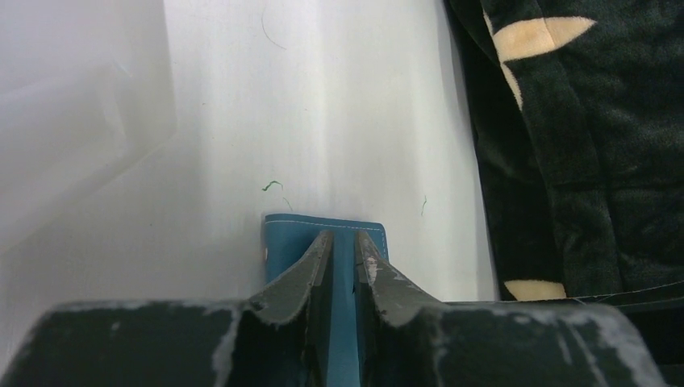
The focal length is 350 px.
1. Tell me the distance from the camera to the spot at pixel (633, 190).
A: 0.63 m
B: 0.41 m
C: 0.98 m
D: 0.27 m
D
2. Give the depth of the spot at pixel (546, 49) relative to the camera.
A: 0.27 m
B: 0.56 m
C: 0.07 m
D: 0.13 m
A
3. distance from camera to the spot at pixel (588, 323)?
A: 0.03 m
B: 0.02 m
A
